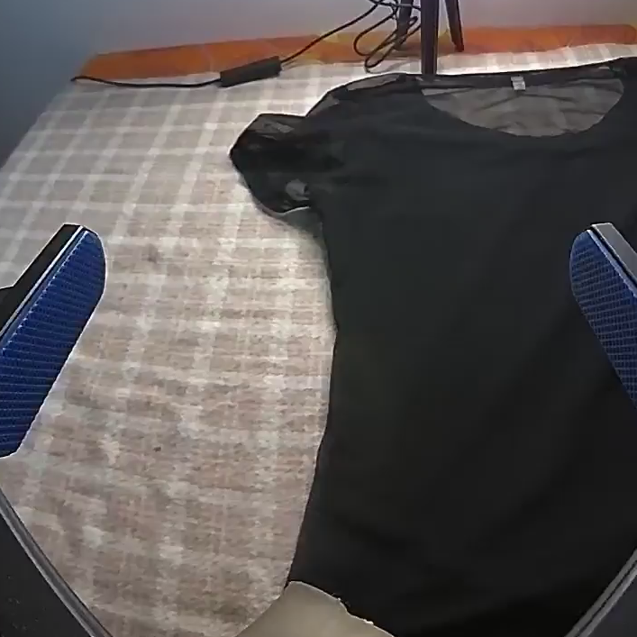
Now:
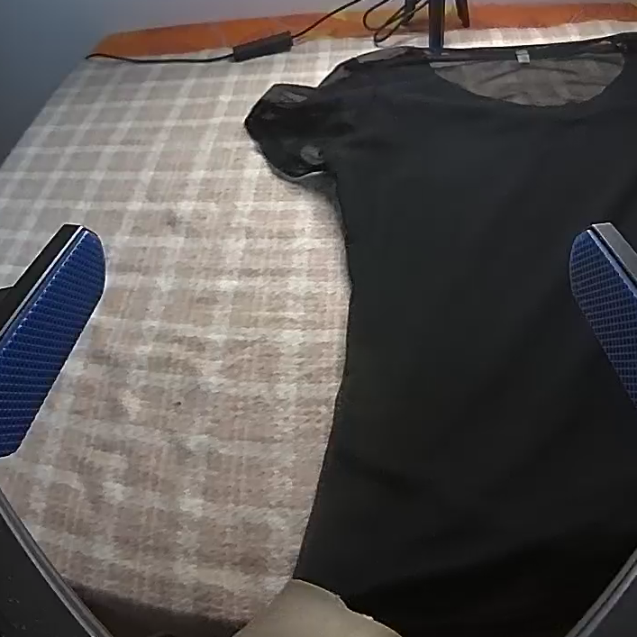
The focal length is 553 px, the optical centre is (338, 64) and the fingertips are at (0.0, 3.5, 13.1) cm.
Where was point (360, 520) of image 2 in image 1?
[342, 572]
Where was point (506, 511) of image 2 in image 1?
[493, 565]
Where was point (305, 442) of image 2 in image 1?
[287, 493]
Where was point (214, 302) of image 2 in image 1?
[195, 344]
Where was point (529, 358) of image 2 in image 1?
[521, 404]
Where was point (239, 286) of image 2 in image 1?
[220, 328]
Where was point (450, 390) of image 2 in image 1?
[437, 441]
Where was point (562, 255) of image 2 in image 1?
[562, 264]
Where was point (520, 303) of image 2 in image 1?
[513, 347]
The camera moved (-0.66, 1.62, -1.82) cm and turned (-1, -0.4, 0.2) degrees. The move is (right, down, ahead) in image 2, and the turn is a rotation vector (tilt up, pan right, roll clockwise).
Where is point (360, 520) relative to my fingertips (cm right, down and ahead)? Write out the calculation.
Same point in image 1: (342, 572)
Lens distortion: too large to triangulate
Depth ≈ 19.3 cm
Right of the camera ≈ 1.0 cm
Down from the camera ≈ 21.3 cm
From the fingertips = (right, down, depth) − fingertips = (1.0, 21.3, 19.3) − (0.0, 3.5, 13.1) = (1.0, 17.8, 6.2) cm
Would the fingertips close on that exact spot? no
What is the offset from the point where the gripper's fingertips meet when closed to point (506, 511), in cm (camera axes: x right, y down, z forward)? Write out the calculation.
Same point in image 1: (493, 565)
Lens distortion: too large to triangulate
Depth ≈ 18.6 cm
Right of the camera ≈ 7.9 cm
Down from the camera ≈ 20.8 cm
From the fingertips = (right, down, depth) − fingertips = (7.9, 20.8, 18.6) − (0.0, 3.5, 13.1) = (7.9, 17.3, 5.5) cm
Would the fingertips close on that exact spot? no
